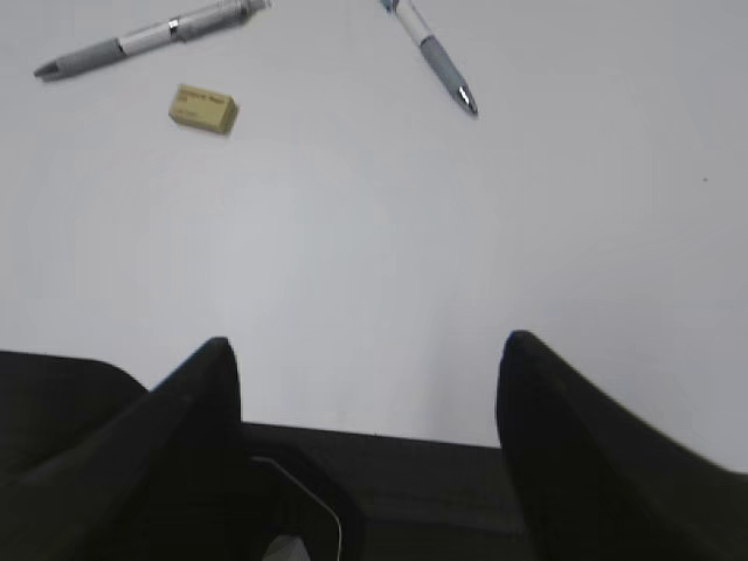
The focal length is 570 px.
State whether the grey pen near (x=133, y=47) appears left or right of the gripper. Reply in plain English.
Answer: The lateral correction needed for the grey pen near (x=133, y=47) is to the left.
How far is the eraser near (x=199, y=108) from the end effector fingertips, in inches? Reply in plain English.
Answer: Right now, the eraser near (x=199, y=108) is 10.3 inches from the gripper tips.
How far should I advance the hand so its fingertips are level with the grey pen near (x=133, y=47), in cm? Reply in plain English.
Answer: The axial distance from the jaws to the grey pen near (x=133, y=47) is 27.6 centimeters.
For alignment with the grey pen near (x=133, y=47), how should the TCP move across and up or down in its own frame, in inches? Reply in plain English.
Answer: To center the grey pen near (x=133, y=47) on the tool axis, the gripper moves 5.4 inches left and 1.8 inches up.
